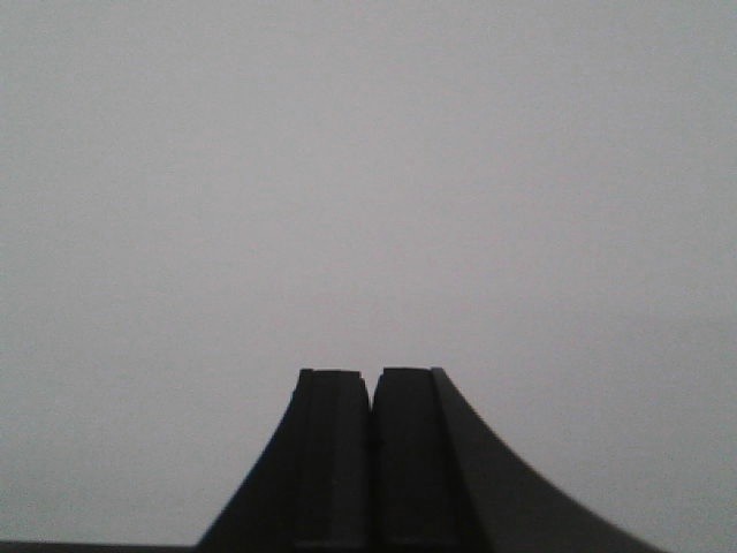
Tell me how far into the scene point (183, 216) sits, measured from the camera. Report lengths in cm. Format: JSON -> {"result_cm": 77.3}
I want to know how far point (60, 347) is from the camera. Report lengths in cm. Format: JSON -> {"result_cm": 77.9}
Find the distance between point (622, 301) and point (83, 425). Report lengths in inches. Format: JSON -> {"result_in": 30.6}
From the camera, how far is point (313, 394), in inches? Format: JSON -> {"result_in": 4.0}
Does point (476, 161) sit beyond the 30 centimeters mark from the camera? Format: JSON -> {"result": true}
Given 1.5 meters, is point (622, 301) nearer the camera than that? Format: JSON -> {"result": true}
